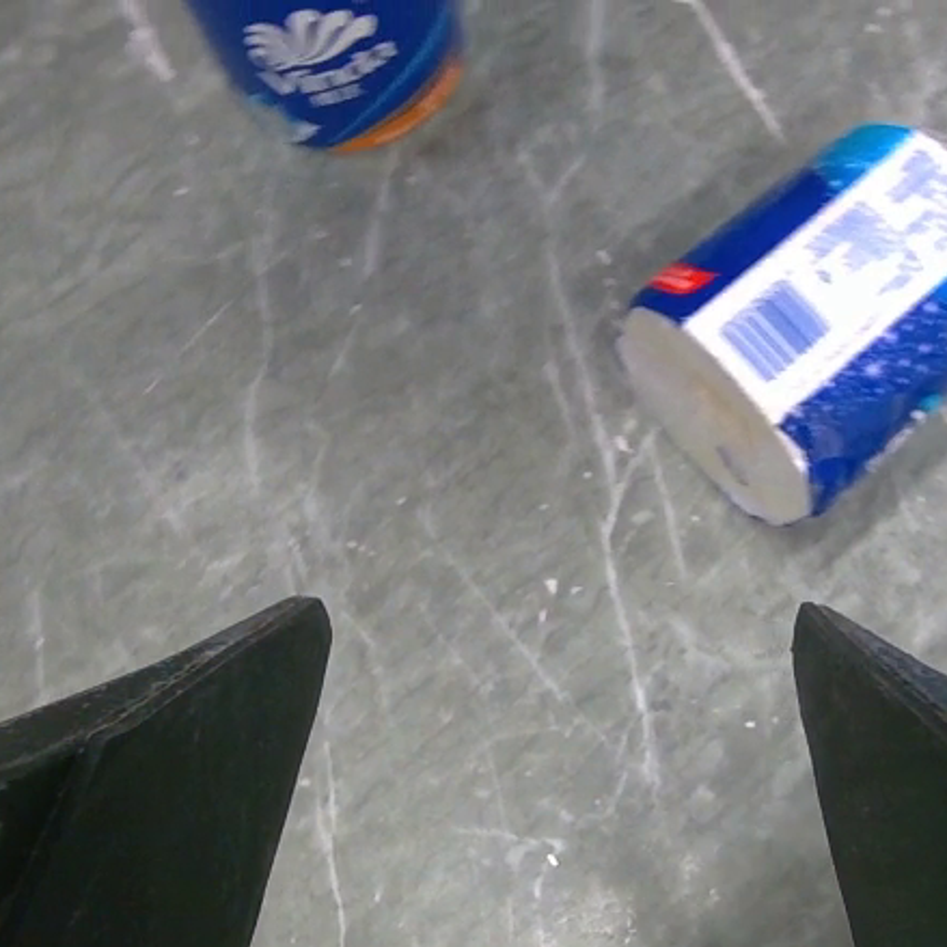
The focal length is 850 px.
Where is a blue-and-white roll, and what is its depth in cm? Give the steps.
Pixel: (835, 311)
Opposite edges: (739, 216), (924, 413)
Apparent size = sqrt((924 - 739)**2 + (413 - 216)**2) = 270 px
Physical size ~ 9.2 cm
Distance from the camera = focal length * physical size / apparent size = 850 * 9.2 / 270 = 29.0 cm
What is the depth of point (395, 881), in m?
0.338
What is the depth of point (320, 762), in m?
0.339
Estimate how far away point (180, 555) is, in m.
0.341
